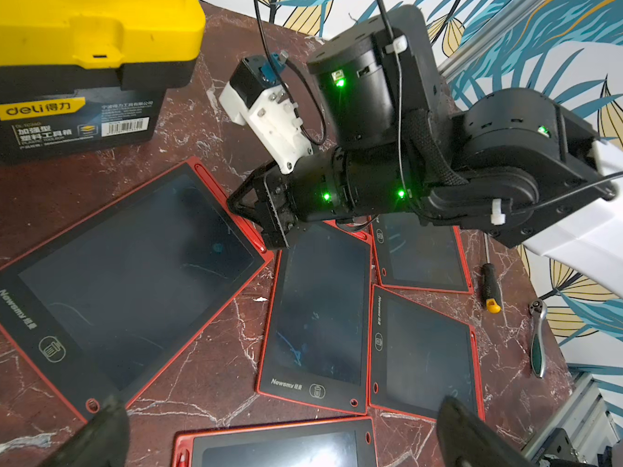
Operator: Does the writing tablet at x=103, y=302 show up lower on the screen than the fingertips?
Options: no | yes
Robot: no
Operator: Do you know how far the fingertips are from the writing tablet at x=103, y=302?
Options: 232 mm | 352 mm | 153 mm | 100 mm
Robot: 232 mm
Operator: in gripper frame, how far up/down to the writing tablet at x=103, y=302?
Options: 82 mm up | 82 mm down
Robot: 82 mm down
